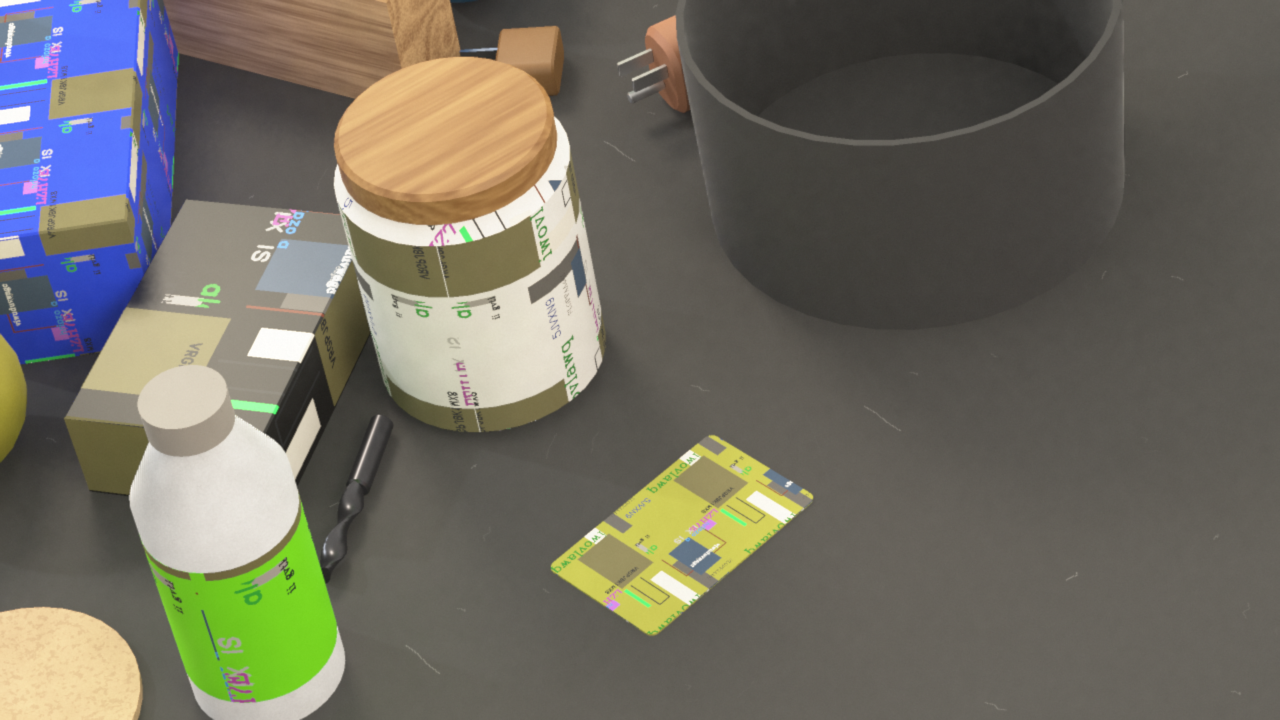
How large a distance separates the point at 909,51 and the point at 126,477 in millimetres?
374

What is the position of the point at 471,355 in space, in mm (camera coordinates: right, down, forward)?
(-62, -2, 1255)

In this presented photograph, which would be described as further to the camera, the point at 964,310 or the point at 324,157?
the point at 324,157

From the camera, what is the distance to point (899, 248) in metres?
1.270

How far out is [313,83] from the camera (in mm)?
1453

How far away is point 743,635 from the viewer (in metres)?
1.200

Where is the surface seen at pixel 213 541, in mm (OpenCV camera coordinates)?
(-142, 60, 1131)

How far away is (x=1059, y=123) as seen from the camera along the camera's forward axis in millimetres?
1253

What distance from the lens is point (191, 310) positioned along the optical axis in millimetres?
1301

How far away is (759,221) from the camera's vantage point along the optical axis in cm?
129.4

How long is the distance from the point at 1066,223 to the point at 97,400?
0.371m

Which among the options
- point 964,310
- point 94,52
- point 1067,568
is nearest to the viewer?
point 1067,568

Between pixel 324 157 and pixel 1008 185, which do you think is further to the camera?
pixel 324 157

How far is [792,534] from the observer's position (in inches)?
48.48

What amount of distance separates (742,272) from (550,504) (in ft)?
0.448

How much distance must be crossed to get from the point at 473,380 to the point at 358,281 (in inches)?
2.26

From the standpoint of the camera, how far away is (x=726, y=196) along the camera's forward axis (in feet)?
4.289
